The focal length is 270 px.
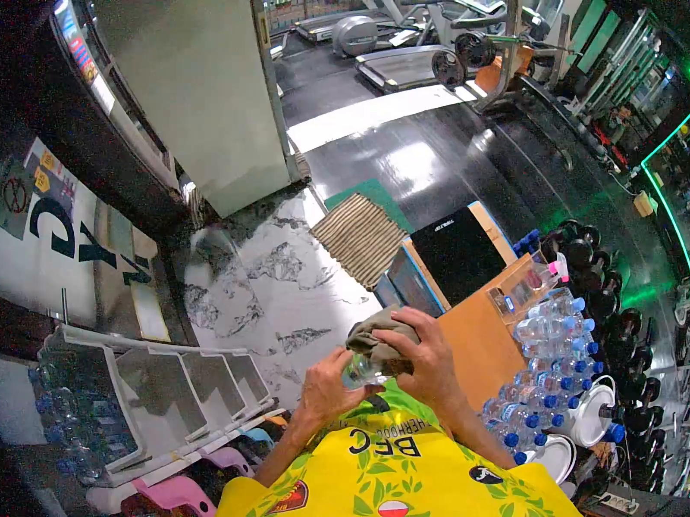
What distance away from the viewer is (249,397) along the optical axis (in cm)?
115.5

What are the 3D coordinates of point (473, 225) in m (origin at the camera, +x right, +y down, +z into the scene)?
(0.435, -0.116, 0.826)

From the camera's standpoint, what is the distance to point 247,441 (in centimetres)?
73.0

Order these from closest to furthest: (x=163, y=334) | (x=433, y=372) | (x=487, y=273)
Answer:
(x=433, y=372)
(x=487, y=273)
(x=163, y=334)

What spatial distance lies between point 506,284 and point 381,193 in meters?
1.16

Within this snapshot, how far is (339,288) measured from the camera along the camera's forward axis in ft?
4.92

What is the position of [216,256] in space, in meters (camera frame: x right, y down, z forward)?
(-0.830, -0.018, 1.572)

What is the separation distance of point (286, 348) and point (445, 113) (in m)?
2.24

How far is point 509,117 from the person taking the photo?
2075 millimetres

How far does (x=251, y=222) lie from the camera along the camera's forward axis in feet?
5.40

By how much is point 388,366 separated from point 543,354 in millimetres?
548

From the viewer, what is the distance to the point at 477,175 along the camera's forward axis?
181.2 cm

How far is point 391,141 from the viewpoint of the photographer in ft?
6.04

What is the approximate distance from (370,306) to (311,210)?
70.3cm

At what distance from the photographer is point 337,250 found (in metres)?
1.55

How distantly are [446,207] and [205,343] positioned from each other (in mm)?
1794

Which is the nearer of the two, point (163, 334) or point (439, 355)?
point (439, 355)

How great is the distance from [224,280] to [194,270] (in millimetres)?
256

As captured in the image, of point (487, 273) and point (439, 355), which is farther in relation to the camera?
point (487, 273)

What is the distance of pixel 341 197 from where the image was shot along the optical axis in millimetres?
1725

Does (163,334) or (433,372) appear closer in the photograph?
(433,372)

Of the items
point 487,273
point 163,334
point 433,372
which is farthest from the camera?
point 163,334

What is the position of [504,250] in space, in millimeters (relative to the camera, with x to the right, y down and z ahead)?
(543, -30, 791)
